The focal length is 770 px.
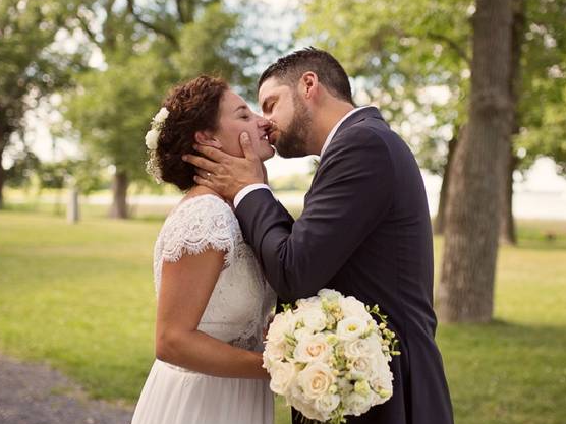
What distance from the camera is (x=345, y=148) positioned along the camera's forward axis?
2797 mm

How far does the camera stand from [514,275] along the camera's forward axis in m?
20.3

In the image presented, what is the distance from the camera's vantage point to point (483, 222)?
38.6 feet

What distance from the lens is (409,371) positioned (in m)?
2.88

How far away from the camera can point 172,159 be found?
3198 mm

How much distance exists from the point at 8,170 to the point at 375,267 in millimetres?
51502

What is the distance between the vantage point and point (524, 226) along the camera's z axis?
4634cm

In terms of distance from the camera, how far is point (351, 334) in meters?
2.61

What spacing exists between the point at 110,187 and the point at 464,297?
38.8 metres

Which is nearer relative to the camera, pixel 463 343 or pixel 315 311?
pixel 315 311

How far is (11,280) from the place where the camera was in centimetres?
1660

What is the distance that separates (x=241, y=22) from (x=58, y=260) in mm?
19154

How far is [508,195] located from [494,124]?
788 inches

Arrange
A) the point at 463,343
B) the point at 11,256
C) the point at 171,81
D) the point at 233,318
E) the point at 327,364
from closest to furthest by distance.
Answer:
the point at 327,364, the point at 233,318, the point at 463,343, the point at 11,256, the point at 171,81

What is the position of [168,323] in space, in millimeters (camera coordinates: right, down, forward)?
(-434, 425, 2962)

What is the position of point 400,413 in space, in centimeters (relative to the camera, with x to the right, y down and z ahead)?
(43, 74, 282)

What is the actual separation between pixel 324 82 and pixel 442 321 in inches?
381

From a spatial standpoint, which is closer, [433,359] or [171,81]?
[433,359]

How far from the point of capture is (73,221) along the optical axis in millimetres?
36949

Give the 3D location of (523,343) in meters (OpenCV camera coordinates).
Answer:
(3.52, 1.92, 11.17)

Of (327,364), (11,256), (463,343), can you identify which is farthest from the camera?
(11,256)

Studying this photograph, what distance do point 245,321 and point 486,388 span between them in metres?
6.24
